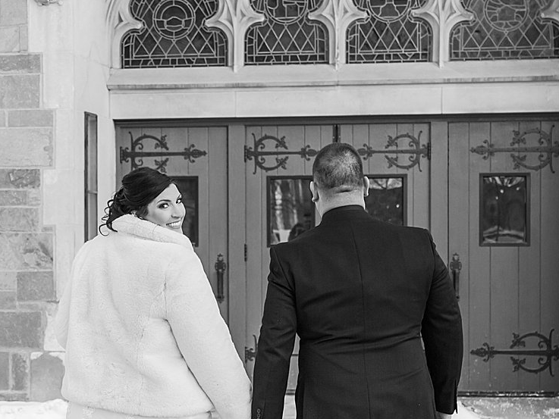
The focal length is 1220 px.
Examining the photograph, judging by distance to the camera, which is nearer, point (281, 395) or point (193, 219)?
point (281, 395)

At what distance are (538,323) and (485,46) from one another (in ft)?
7.37

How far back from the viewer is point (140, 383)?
3538 mm

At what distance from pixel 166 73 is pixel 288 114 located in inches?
41.0

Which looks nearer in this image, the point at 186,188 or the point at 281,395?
the point at 281,395

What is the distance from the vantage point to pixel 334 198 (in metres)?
3.96

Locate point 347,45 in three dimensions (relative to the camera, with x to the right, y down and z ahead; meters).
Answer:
(0.54, -1.31, 9.80)

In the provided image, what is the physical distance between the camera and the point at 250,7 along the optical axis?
9.81 meters

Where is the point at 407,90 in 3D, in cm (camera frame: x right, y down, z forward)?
(100, -93, 969)

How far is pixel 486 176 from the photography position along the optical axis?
982 cm

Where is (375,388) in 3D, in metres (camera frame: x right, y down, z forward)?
(0.30, 0.55, 3.76)

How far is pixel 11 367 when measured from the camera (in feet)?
29.2

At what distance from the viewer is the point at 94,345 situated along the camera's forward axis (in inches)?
142

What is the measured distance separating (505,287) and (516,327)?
1.10 ft

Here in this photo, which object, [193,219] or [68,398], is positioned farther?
[193,219]

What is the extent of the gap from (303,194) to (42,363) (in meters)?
2.54

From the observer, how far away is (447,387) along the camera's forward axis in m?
4.03

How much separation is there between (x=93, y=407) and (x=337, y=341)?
2.60 ft

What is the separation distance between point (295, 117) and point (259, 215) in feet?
2.77

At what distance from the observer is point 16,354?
8899mm

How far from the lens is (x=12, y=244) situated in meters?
8.92
